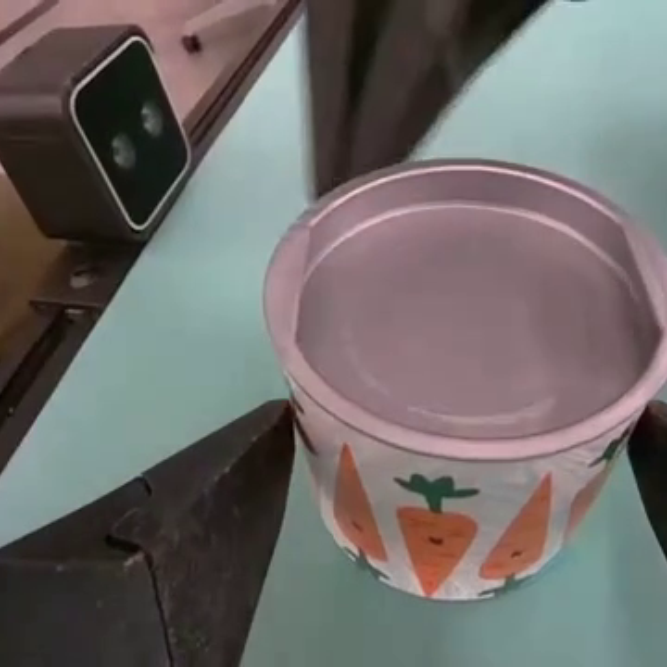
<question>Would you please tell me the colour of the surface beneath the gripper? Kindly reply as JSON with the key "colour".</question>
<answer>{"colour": "pale blue-green"}</answer>
<question>Can you tell me how I should move the hand, sideways, vertically and forward or back, to get to the carrot can seen at (x=473, y=371)? Use a full sentence.</question>
<answer>Relative to the gripper's fingertips, the carrot can seen at (x=473, y=371) is positioned 0.2 centimeters left, 1.7 centimeters up and 1.0 centimeters back.</answer>
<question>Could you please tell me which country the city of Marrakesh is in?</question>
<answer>Marrakesh is in Morocco.</answer>
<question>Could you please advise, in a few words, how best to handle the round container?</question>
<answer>Grip opposite sides gently, keeping it upright.</answer>
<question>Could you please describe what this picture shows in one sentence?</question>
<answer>A round container decorated with carrots sits between dark gripper fingers above a pale blue-green surface, with a dark boxy device that has two round lenses off to the left.</answer>
